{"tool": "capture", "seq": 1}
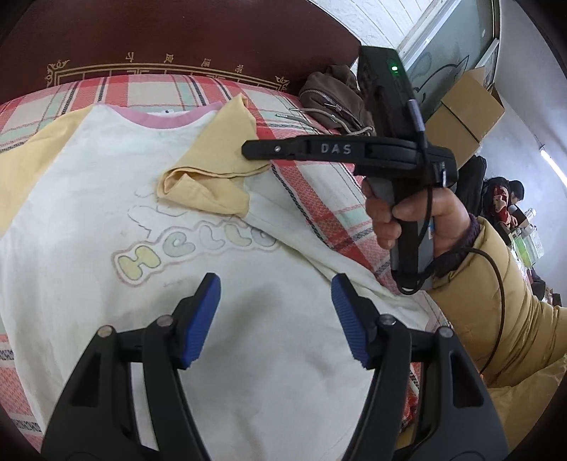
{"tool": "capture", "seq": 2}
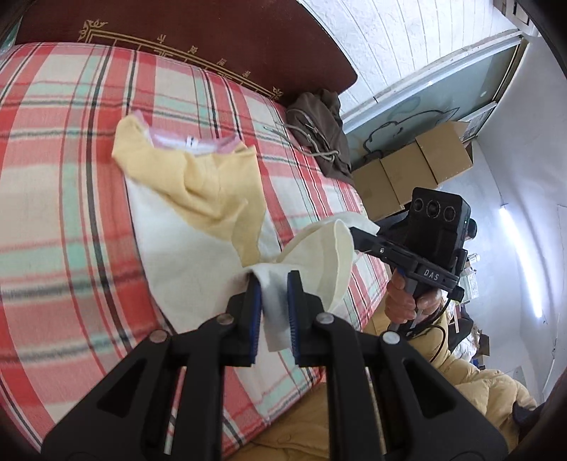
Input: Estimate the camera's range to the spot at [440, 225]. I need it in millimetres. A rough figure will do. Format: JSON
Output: {"result_mm": 176}
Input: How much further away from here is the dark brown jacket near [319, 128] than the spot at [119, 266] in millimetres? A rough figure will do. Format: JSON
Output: {"result_mm": 352}
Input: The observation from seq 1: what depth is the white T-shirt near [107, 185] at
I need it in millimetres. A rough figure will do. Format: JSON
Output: {"result_mm": 137}
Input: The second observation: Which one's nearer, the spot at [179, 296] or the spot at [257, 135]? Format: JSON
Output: {"result": "spot at [179, 296]"}
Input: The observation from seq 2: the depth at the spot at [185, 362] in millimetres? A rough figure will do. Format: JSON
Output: {"result_mm": 65}
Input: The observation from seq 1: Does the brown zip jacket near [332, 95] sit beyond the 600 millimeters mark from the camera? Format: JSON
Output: {"result": false}
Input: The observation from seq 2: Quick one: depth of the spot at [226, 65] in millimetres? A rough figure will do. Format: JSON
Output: {"result_mm": 357}
